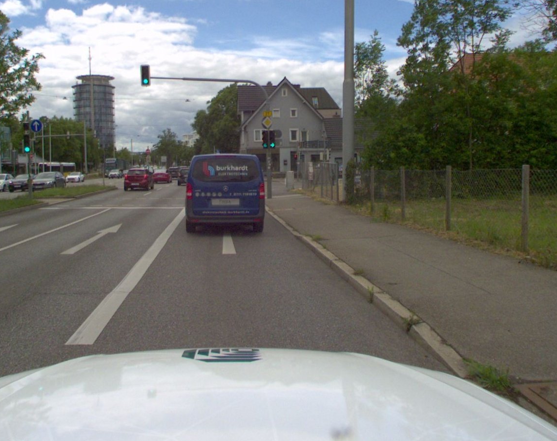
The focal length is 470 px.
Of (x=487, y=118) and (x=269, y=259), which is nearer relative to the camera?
(x=269, y=259)

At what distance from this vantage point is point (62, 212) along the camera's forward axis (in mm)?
16269

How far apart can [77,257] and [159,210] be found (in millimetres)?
9727

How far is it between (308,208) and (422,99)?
198 inches

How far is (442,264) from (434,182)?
995cm

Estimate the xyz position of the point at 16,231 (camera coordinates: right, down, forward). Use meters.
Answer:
(-6.60, 0.31, 11.22)

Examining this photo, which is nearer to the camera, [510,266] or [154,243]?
[510,266]

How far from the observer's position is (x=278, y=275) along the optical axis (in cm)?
695

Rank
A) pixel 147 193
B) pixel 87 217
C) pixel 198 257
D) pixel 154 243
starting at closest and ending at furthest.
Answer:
pixel 198 257, pixel 154 243, pixel 87 217, pixel 147 193

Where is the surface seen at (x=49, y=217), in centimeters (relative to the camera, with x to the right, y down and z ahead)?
(-746, -6, 1455)

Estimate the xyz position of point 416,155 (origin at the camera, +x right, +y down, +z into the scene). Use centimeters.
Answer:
(435, -213, 1602)

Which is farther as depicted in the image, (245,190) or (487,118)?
(487,118)

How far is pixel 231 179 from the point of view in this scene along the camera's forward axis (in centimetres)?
1039

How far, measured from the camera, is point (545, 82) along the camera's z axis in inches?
615

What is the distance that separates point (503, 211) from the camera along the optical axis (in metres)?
12.5

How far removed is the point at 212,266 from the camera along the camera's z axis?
24.2 ft

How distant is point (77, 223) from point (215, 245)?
19.3 ft

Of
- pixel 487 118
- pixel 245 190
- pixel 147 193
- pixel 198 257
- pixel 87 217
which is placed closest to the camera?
pixel 198 257

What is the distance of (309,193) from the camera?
23.5 m

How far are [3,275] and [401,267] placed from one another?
5.66 meters

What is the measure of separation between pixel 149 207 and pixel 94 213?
8.66ft

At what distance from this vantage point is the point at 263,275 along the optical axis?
22.5ft

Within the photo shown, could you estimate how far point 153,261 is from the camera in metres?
7.69
